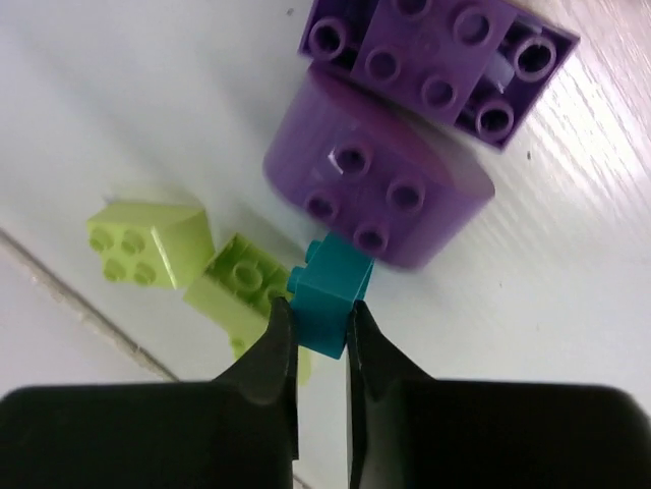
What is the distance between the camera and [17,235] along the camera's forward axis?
8.32 inches

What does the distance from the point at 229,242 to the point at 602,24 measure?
0.462ft

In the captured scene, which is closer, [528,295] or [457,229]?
[457,229]

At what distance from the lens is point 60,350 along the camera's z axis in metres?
0.254

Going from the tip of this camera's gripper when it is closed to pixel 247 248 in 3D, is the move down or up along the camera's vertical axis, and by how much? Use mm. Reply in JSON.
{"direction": "up", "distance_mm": 22}

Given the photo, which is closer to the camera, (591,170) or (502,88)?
(502,88)

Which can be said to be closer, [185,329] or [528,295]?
[528,295]

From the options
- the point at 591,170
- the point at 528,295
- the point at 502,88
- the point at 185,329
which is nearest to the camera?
the point at 502,88

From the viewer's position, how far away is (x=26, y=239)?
0.694ft

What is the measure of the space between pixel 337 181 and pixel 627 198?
0.093m

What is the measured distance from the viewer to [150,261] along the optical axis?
0.553 feet

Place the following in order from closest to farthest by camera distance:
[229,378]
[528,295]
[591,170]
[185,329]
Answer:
[229,378] → [591,170] → [528,295] → [185,329]

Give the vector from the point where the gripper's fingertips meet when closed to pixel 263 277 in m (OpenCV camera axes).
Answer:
(-0.026, -0.010, 0.017)

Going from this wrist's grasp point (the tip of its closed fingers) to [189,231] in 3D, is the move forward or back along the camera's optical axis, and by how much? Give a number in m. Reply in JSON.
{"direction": "forward", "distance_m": 0.019}

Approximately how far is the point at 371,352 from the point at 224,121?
0.331ft

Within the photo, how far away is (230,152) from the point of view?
152 millimetres

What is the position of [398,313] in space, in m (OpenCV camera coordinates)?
(0.028, 0.028, 0.174)

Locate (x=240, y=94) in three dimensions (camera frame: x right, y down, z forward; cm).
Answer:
(-3.2, -5.4, 13.8)

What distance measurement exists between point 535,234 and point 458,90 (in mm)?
63

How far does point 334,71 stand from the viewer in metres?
0.109

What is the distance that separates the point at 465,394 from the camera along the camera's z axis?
0.109 ft

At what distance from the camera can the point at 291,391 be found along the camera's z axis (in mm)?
80

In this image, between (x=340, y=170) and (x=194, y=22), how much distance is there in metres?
0.076

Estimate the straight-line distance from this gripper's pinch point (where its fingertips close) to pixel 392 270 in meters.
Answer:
0.032

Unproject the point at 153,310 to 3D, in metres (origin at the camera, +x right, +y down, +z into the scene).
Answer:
(-0.098, 0.033, 0.216)

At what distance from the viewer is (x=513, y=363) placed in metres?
0.172

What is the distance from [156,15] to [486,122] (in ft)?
0.365
